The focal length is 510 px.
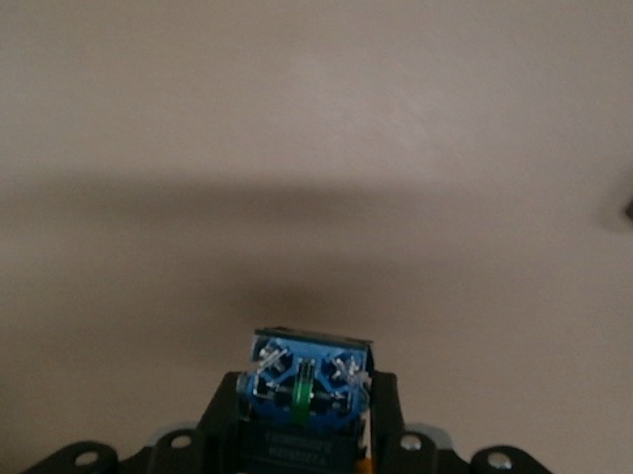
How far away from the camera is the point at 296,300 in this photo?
397 mm

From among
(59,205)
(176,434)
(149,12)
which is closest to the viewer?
(176,434)

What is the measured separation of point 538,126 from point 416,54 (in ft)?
0.343

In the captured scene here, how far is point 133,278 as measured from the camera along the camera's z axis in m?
0.402

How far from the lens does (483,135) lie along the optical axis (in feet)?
1.200

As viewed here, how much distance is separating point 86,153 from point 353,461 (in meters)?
0.332

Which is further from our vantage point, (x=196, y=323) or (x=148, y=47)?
(x=196, y=323)

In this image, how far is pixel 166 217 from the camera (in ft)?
1.285

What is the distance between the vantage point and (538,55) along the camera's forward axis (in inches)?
13.92

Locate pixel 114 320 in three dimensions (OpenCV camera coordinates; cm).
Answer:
(-15.9, 6.5, 40.9)

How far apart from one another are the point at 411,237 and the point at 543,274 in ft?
0.350

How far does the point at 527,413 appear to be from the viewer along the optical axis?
401 mm

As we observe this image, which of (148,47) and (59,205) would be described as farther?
(59,205)

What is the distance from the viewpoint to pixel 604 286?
379 millimetres

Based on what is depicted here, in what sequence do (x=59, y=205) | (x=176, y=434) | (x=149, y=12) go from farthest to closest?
(x=59, y=205) → (x=149, y=12) → (x=176, y=434)

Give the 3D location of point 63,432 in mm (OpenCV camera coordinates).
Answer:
(-206, 160, 428)

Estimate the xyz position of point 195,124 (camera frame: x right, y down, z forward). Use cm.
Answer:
(-9.0, -8.4, 37.8)

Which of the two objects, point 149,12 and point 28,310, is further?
point 28,310

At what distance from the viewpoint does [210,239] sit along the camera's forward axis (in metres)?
0.393

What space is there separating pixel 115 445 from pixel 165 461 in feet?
1.183

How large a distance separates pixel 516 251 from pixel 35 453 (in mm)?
422

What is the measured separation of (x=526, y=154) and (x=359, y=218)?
13.4 centimetres

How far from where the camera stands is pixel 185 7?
0.364 metres
